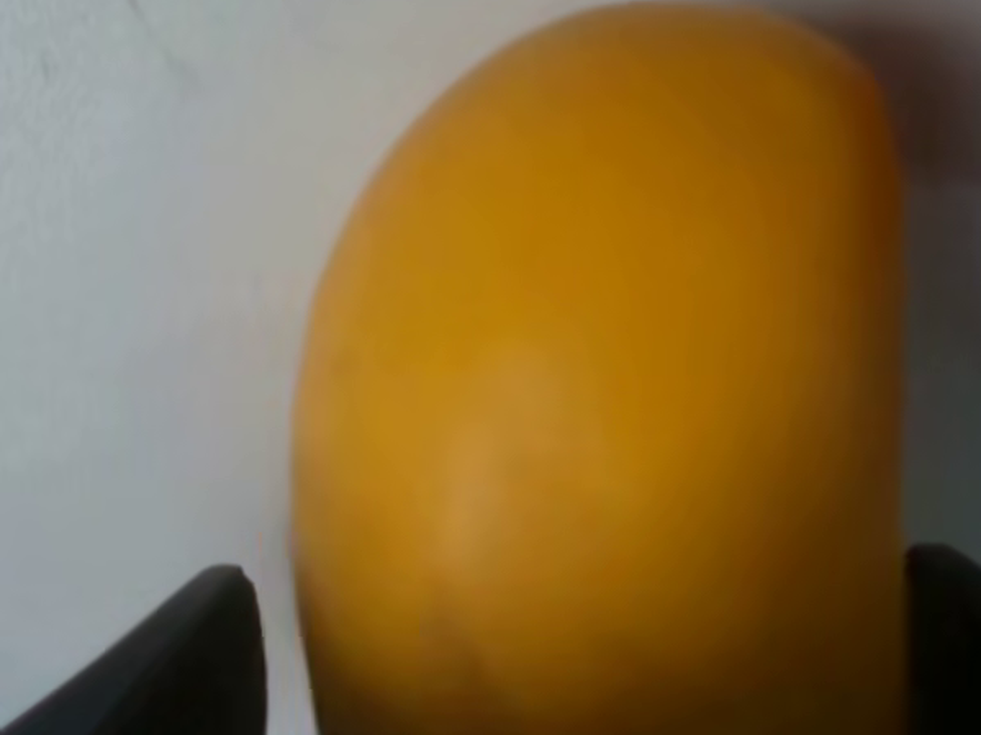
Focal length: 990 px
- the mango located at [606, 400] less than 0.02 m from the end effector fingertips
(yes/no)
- No
